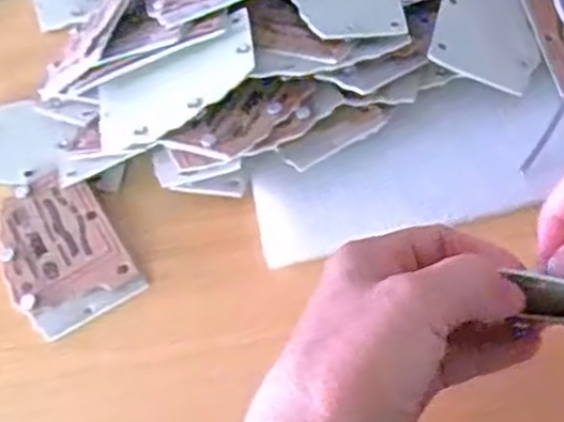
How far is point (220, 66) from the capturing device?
38.3 centimetres

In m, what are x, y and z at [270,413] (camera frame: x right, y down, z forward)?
(-0.003, 0.063, 0.243)

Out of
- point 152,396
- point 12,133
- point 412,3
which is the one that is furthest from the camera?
point 12,133

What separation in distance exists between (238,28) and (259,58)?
0.065 ft

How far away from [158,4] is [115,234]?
4.61 inches

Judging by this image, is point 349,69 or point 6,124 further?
point 6,124

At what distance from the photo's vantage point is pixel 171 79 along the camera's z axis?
39.3 centimetres

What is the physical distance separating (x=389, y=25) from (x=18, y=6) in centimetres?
24.0

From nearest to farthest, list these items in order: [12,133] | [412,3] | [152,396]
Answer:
1. [152,396]
2. [412,3]
3. [12,133]

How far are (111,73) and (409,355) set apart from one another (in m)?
0.22

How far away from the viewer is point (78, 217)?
40.8 centimetres

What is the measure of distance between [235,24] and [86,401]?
0.19 metres

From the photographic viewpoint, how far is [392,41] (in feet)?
1.26

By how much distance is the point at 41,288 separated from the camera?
395 mm

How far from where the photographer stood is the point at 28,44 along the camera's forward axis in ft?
1.60

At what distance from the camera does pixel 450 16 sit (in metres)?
0.40

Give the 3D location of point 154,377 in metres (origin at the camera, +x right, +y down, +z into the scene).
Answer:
(-0.058, 0.078, 0.376)

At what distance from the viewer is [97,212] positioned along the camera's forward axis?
0.41 m

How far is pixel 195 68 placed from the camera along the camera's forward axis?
389mm

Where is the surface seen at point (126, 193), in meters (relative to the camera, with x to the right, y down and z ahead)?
(-0.077, -0.008, 0.420)

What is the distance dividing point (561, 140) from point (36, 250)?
26.1 centimetres

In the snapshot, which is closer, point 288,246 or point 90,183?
point 288,246
